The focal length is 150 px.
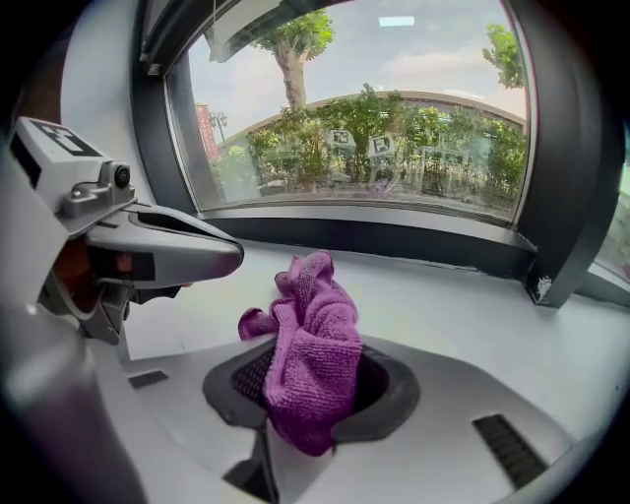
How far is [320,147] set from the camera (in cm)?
22.6

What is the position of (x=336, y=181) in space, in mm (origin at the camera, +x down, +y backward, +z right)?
(-133, -248, 39)

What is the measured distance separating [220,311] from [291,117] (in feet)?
1.087

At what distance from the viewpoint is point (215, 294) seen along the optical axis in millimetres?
178

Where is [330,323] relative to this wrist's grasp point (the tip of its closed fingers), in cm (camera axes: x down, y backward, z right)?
(-1.2, 2.1, 1.7)

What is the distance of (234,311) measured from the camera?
0.154 m

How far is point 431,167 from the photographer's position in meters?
0.167

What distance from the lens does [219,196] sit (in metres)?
0.417

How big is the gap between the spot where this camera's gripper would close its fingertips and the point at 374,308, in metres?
0.070

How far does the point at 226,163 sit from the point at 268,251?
309 millimetres

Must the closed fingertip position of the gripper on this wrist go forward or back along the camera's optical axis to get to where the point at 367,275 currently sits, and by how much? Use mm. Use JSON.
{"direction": "forward", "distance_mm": 63}

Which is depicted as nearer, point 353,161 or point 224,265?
point 224,265

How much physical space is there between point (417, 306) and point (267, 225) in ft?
0.802

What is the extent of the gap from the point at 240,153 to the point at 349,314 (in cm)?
41.0

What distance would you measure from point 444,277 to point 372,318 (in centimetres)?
10.7

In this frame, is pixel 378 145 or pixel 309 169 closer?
pixel 378 145

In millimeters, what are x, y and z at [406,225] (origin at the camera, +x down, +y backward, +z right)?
(-35, -154, 105)

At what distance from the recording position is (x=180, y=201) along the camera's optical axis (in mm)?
421

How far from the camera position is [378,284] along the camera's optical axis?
0.155m

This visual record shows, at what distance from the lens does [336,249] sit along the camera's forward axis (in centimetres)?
21.5

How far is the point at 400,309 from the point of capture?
126mm

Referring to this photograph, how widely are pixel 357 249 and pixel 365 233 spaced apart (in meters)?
0.027

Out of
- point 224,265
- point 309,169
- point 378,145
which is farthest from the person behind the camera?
point 309,169

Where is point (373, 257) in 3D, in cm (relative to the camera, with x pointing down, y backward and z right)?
(0.2, -19.1, 7.9)

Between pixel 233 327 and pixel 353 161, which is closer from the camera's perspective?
pixel 233 327

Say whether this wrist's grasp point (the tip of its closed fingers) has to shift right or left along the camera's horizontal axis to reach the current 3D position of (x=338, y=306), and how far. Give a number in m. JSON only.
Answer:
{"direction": "right", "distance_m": 0.023}

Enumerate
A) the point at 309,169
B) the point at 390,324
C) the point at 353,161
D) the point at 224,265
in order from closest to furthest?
1. the point at 224,265
2. the point at 390,324
3. the point at 353,161
4. the point at 309,169
